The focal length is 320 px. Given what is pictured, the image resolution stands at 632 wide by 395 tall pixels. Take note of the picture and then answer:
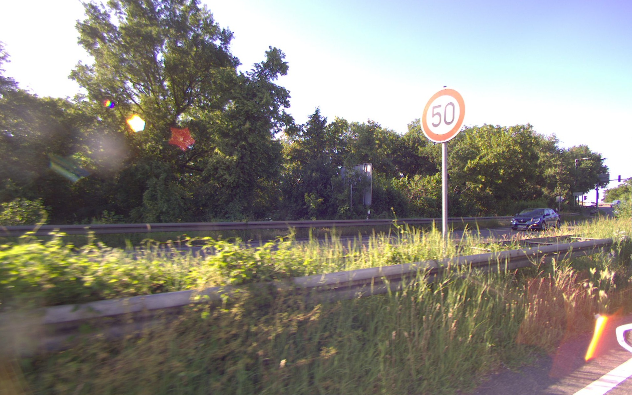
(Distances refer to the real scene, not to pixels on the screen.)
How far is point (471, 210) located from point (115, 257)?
1071 inches

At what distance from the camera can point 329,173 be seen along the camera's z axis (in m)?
19.4

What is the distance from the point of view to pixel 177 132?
25.2 m

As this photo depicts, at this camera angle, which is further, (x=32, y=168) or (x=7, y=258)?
(x=32, y=168)

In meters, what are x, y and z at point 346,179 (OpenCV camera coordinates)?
(1.56, -1.09, 17.72)

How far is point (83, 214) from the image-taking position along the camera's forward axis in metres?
23.0

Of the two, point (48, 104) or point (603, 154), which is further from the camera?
point (603, 154)

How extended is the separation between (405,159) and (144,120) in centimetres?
4293

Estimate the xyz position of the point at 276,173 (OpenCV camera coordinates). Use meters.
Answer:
(-2.79, -1.68, 21.46)

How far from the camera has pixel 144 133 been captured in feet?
74.9

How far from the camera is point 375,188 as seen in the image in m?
22.1

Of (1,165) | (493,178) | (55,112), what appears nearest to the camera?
(1,165)

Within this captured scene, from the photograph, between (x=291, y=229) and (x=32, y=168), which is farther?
(x=32, y=168)

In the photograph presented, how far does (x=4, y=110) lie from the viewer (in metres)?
20.1

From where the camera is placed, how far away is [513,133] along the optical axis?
97.0 ft

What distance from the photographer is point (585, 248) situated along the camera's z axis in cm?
635

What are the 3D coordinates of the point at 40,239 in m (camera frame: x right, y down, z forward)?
(-1.99, 0.27, 2.33)

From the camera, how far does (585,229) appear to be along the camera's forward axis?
8.09 metres

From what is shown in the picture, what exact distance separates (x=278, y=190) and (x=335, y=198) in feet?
12.1

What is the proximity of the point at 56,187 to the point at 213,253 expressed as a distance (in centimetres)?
1963

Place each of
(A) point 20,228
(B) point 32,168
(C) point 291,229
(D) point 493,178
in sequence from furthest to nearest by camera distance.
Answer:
(D) point 493,178 → (B) point 32,168 → (C) point 291,229 → (A) point 20,228

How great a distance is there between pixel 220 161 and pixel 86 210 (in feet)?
36.0

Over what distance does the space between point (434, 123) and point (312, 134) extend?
135ft
